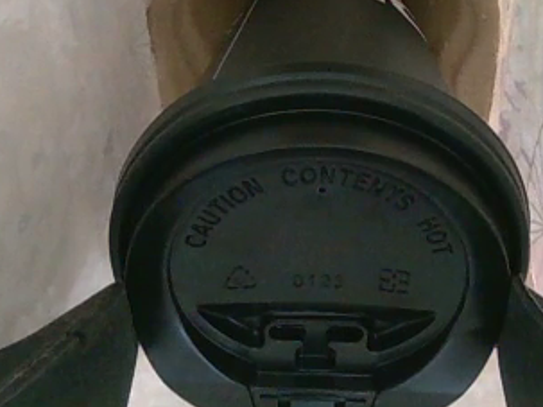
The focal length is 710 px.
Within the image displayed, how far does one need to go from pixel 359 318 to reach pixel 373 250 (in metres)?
0.015

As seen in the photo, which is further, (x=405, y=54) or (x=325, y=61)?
(x=405, y=54)

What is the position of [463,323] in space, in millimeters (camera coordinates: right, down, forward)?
(36, 22, 130)

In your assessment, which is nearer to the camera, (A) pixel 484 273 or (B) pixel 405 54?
(A) pixel 484 273

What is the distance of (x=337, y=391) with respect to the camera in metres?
0.140

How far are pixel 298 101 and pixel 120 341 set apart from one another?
5.1cm

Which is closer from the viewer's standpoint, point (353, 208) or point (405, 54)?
point (353, 208)

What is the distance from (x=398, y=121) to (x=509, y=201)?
0.085 ft

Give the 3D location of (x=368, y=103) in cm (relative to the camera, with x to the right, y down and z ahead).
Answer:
(1.7, -1.7, 12.1)

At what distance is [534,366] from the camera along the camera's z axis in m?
0.101

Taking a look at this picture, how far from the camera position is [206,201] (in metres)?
0.124

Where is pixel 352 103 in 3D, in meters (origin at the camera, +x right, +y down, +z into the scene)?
(0.014, -0.017, 0.122)

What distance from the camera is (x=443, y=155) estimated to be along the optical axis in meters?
0.123

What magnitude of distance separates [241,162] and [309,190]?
0.013 meters

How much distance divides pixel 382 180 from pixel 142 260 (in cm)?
4.6

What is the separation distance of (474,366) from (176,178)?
0.068 m

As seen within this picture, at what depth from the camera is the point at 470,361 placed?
0.135 metres

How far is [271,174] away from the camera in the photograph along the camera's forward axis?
0.395 feet

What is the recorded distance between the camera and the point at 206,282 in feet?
0.435

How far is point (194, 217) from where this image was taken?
0.412ft

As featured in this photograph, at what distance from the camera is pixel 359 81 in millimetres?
122
